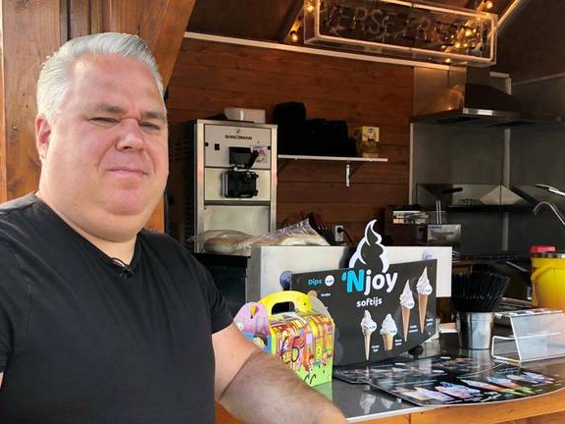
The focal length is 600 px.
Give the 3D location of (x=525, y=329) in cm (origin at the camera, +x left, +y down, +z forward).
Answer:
(-71, 34, 180)

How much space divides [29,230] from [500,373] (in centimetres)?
125

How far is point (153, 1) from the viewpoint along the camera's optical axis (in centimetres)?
154

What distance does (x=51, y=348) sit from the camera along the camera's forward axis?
887mm

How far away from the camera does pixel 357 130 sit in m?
5.18

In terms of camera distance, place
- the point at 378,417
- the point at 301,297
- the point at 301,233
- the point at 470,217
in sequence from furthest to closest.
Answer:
the point at 470,217, the point at 301,233, the point at 301,297, the point at 378,417

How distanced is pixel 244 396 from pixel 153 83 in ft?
2.29

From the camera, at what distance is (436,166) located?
225 inches

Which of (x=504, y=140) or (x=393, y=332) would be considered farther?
(x=504, y=140)

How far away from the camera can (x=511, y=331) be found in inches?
74.5

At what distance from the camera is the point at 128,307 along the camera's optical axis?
3.36 ft

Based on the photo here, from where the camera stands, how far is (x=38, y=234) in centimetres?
99

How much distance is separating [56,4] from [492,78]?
17.3ft

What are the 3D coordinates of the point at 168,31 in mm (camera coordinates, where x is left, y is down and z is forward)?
(296, -466, 1549)

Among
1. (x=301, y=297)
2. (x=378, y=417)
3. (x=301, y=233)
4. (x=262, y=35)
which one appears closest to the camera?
(x=378, y=417)

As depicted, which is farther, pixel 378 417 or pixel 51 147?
pixel 378 417

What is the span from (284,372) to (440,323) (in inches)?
49.1

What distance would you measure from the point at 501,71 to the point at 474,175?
3.56ft

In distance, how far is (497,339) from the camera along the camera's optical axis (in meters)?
1.82

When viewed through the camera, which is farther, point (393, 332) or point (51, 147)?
point (393, 332)

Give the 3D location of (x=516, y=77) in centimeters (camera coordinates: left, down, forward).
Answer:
(-230, -133, 606)

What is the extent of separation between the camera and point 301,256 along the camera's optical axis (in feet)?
5.52

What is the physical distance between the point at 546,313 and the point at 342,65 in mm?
3745
